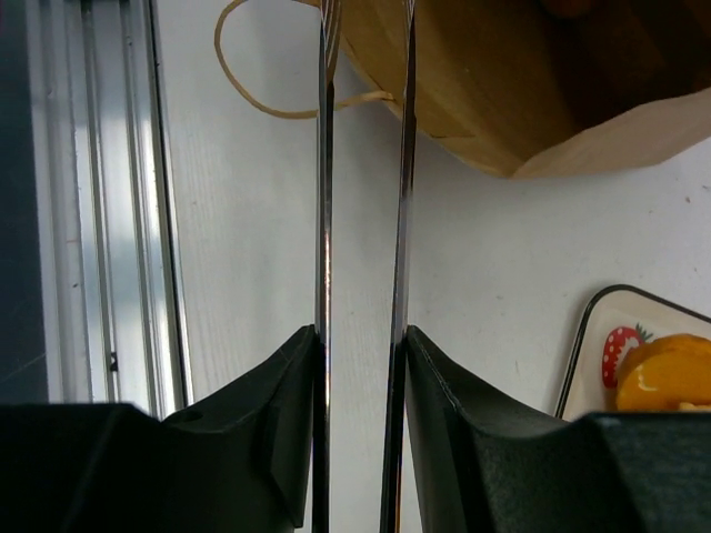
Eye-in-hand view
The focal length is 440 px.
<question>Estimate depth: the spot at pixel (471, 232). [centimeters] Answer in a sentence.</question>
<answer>The distance between the lens and the spot at pixel (471, 232) is 39.4 cm.</answer>
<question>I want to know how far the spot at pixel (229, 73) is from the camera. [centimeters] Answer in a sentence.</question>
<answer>The spot at pixel (229, 73) has a depth from the camera of 37.4 cm.</answer>
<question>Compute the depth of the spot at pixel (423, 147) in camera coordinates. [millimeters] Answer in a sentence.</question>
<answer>From where the picture was taken, the spot at pixel (423, 147) is about 398 mm away.</answer>
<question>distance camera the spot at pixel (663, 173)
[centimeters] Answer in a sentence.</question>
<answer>Seen from the camera, the spot at pixel (663, 173) lies at a depth of 43.6 cm.</answer>
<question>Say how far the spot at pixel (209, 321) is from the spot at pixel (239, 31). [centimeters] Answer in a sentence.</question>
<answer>The distance from the spot at pixel (209, 321) to the spot at pixel (239, 31) is 25.5 cm.</answer>
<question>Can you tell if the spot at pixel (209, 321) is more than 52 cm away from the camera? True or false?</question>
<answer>False.</answer>
